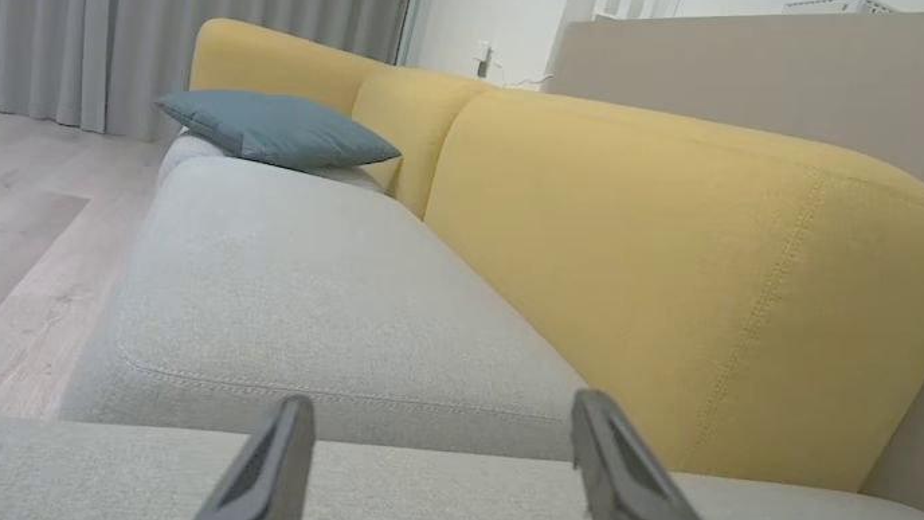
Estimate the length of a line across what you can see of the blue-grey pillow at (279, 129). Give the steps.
Actual size: about 64.7 cm
Edge pixels: (158, 103), (399, 156)
Size in the image = sqrt((399 - 158)^2 + (156 - 103)^2) = 247 px
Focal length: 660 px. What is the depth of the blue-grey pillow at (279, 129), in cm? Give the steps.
Distance = focal length * actual size / size in the image = 660 * 64.7 / 247 = 172.9 cm
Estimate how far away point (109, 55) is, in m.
3.208
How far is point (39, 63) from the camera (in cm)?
309.5
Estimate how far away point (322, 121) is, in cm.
173.6
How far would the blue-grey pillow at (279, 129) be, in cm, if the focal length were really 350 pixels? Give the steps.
Distance = focal length * actual size / size in the image = 350 * 64.7 / 247 = 91.7 cm
